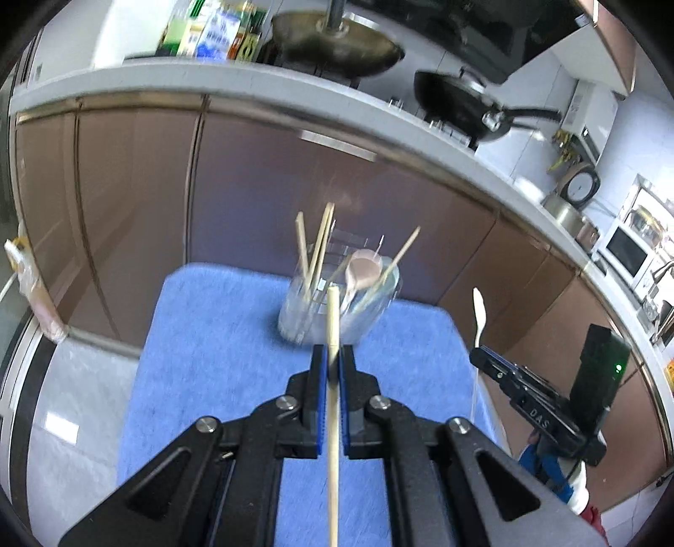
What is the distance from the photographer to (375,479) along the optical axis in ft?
0.83

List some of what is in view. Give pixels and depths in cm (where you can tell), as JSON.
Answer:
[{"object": "single wooden chopstick", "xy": [333, 399], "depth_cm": 11.3}, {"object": "pale countertop", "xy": [168, 80]}, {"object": "pinkish spoon", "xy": [363, 270], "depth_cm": 35.5}, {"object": "black pan", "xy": [458, 105], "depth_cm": 46.7}, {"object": "clear holder", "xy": [362, 321]}, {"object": "blue mat", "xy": [210, 358], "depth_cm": 30.7}]

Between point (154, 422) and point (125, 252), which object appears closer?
point (154, 422)

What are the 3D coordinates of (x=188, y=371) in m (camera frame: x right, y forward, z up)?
(-0.187, 0.280, -0.113)

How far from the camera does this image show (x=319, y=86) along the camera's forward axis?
0.26 m

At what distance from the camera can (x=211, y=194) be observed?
34.7cm

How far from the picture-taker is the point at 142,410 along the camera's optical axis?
21.4cm

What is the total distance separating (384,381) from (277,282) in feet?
0.82

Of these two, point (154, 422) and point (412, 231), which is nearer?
point (154, 422)

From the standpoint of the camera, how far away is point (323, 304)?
329 millimetres

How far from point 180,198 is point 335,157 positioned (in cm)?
24.8

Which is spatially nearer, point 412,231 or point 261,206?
point 261,206

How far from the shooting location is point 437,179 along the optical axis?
374 mm

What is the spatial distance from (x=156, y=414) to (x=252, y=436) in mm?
268

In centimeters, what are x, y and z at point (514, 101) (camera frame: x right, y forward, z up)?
(76.3, 67.8, 76.8)

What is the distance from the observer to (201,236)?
1.289 feet

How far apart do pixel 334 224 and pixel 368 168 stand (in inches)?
4.23

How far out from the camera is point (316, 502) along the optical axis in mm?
213
